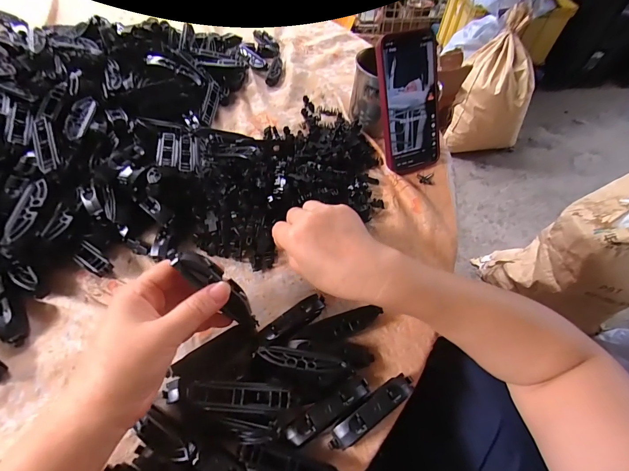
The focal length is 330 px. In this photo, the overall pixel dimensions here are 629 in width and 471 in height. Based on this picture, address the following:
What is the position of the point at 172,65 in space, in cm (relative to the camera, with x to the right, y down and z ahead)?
(-19.8, -23.7, 45.8)

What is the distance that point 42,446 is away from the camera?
0.573 ft

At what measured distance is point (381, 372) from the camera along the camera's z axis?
0.945 ft

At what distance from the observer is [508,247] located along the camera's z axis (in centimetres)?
111.0

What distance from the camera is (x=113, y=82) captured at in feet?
1.42

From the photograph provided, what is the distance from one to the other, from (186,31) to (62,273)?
1.441ft

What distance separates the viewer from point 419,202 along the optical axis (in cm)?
39.3

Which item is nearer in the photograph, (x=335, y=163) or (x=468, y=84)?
(x=335, y=163)

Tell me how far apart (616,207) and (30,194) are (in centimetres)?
104.9

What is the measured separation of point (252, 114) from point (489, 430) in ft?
1.56

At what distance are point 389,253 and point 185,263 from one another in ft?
0.52

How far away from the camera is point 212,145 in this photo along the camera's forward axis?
389 millimetres

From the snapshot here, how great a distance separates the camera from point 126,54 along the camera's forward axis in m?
0.46

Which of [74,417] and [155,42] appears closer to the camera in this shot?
[74,417]

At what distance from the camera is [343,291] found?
0.27 metres

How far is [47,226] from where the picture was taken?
305 millimetres

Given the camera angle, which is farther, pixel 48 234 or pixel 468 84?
pixel 468 84

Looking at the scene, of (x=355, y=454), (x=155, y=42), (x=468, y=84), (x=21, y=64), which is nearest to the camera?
(x=355, y=454)

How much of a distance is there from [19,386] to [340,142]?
402 millimetres

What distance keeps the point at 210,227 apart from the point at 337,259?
14.8 centimetres

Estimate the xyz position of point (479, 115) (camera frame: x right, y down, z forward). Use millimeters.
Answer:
(608, -442, 1209)

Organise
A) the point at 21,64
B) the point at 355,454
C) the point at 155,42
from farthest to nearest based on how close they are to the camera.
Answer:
the point at 155,42
the point at 21,64
the point at 355,454

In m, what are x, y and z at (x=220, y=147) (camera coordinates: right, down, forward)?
(-0.112, -0.105, 0.392)
